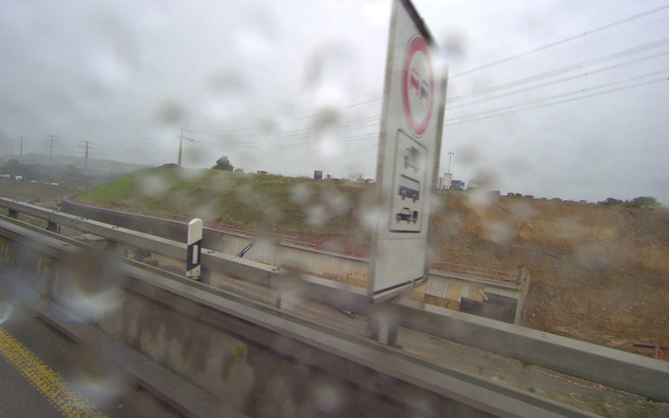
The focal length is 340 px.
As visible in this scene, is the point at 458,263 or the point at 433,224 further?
the point at 458,263

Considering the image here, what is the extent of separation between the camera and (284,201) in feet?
212

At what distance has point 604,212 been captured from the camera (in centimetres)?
4818

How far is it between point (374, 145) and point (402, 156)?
8.3 inches

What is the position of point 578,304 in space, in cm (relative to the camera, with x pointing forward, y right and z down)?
(3860, 2722, 935)

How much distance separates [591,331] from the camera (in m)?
34.9

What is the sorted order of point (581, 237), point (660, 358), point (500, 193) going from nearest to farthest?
1. point (660, 358)
2. point (581, 237)
3. point (500, 193)

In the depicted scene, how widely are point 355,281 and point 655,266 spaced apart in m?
34.7

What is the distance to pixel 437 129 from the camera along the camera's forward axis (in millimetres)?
3089

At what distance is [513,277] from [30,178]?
3866 centimetres

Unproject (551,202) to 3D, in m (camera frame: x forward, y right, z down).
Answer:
(51.81, 32.50, -2.24)

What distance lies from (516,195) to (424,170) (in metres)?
68.6

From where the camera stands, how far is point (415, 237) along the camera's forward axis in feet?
9.31

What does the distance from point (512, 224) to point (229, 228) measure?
43.1 meters

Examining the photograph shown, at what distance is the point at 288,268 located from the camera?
158ft

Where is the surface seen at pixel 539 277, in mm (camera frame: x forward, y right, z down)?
(40700, 24033, 6671)

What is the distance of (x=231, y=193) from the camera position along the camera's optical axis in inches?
3034

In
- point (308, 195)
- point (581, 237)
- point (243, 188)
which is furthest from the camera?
point (243, 188)

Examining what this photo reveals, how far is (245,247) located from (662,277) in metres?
53.5

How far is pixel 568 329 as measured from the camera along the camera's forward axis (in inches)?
1382

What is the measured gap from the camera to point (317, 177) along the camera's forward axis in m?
76.5

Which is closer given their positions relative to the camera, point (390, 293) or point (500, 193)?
point (390, 293)

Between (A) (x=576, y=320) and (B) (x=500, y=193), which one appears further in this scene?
(B) (x=500, y=193)
